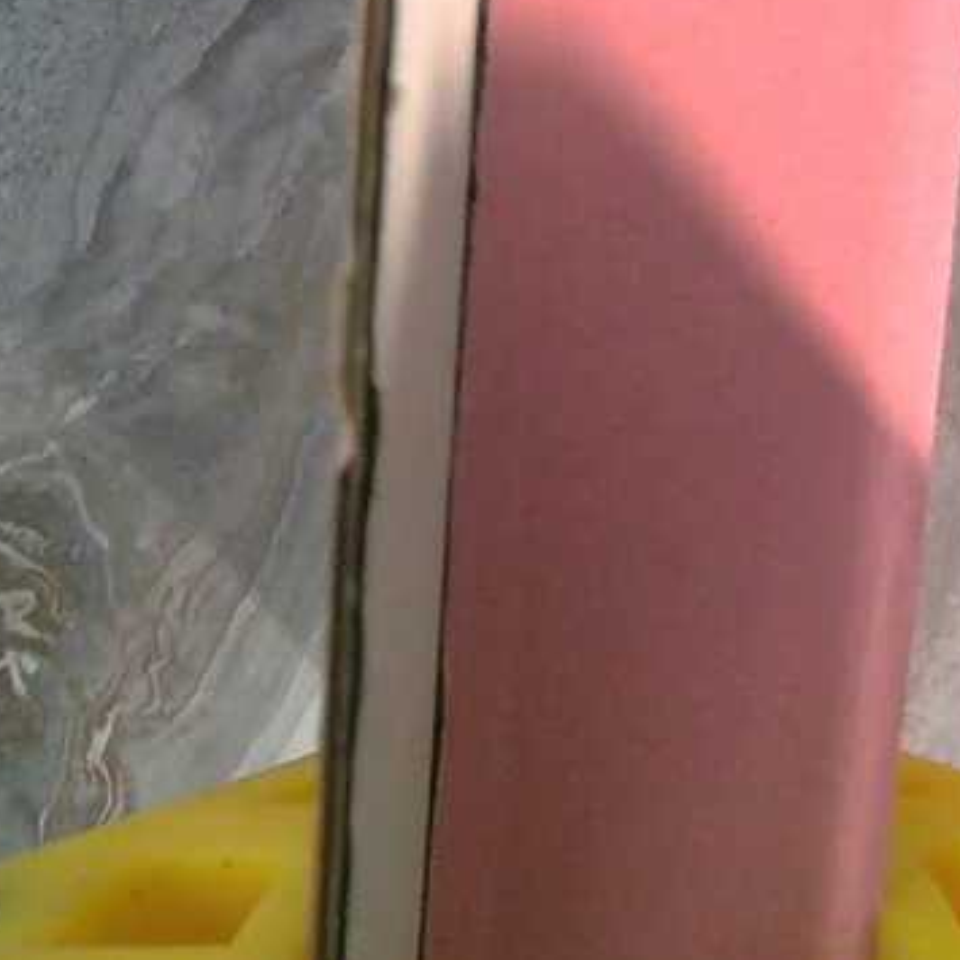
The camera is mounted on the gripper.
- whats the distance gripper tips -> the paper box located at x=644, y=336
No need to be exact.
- Roughly 52mm.
